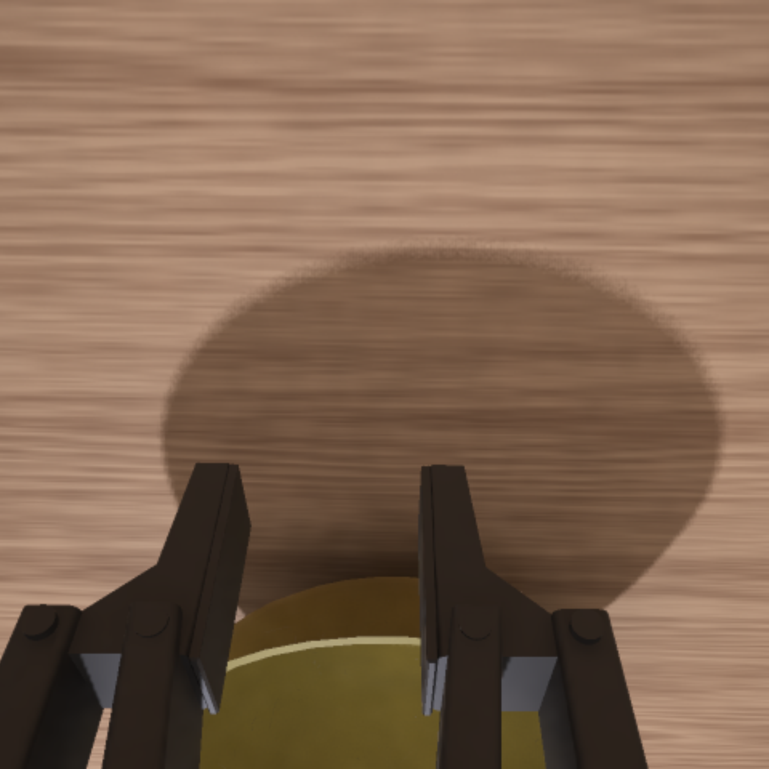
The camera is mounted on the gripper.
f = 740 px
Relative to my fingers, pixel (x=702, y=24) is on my right.
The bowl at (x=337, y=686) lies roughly 0.152 metres from the fingertips.
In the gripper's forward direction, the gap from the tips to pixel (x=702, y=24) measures 0.040 metres.
